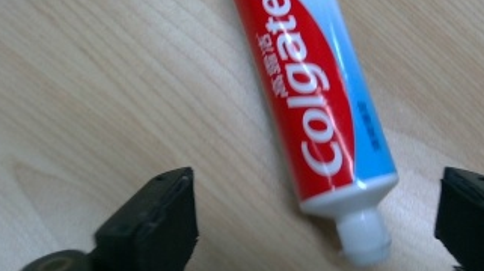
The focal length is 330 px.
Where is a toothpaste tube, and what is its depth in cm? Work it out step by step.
Position in the image: (326, 119)
Endpoints: (280, 132), (371, 103)
Span in the image = sqrt((371 - 280)^2 + (132 - 103)^2) = 96 px
Real span: about 3.4 cm
Depth = focal length * real span / span in the image = 330 * 3.4 / 96 = 11.7 cm
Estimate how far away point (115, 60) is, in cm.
14.8
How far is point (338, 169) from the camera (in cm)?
10.7
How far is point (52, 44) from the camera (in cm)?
14.9
